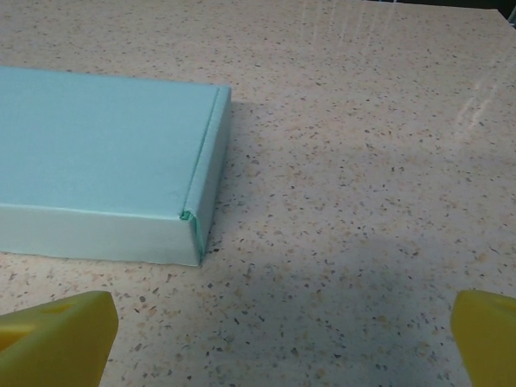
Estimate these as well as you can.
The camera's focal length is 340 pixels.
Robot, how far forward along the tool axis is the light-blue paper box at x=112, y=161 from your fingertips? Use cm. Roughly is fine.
8 centimetres from the fingertips.

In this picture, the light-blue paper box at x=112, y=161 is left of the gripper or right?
Left.

